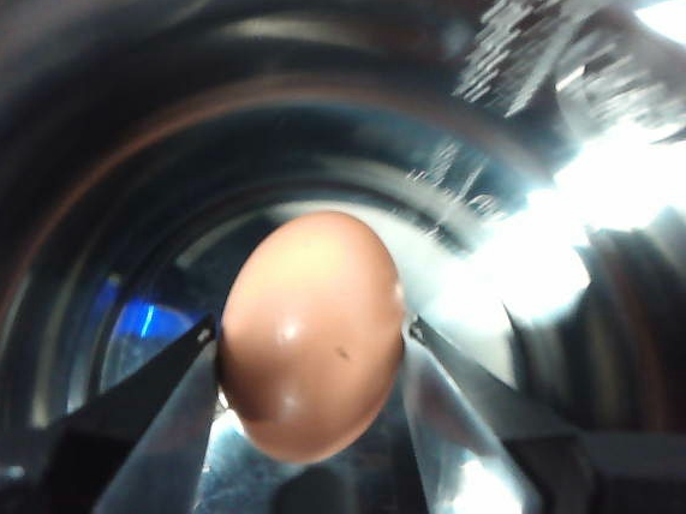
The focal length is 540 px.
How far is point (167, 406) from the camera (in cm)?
9.0
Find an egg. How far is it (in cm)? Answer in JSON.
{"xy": [310, 345], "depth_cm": 10.6}
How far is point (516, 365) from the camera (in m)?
0.182
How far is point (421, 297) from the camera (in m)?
0.192
